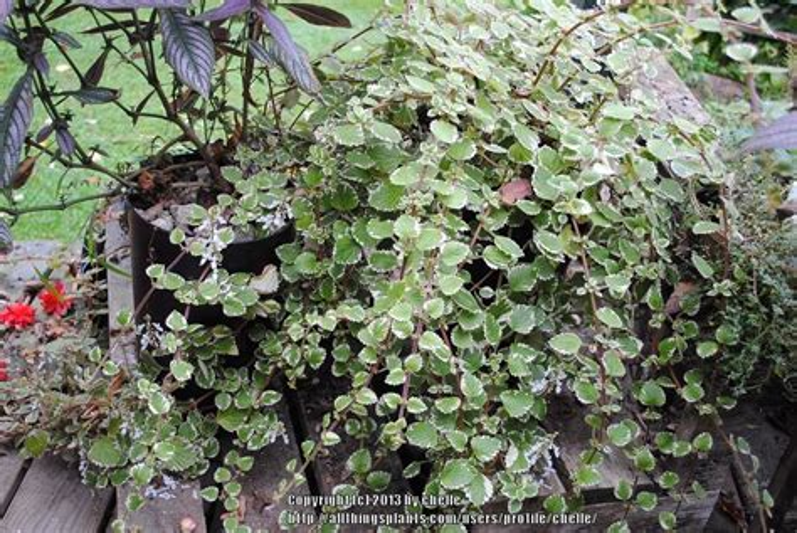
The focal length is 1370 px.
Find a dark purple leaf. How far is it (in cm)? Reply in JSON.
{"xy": [189, 49], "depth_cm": 198.3}
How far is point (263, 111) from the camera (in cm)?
246.6
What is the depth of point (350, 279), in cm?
209.6
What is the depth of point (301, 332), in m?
2.042
